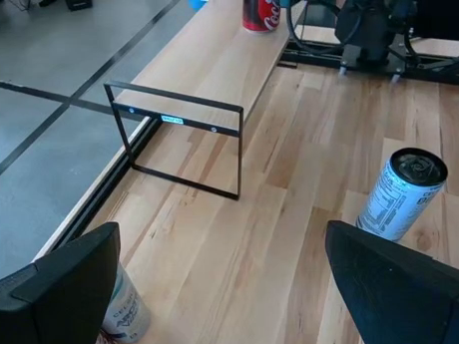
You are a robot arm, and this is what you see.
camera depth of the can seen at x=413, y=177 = 0.33 m
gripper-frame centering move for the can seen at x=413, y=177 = 0.21 m right, 0.05 m down
